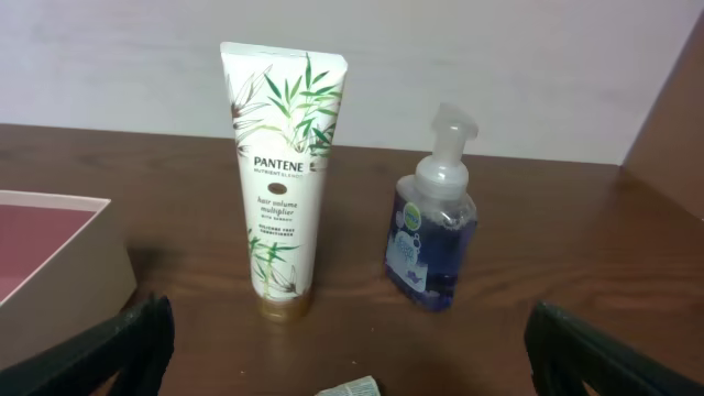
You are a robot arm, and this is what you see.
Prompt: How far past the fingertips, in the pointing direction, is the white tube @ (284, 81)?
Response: 14.7cm

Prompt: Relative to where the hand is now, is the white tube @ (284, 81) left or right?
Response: left

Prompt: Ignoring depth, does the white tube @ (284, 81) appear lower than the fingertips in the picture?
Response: no

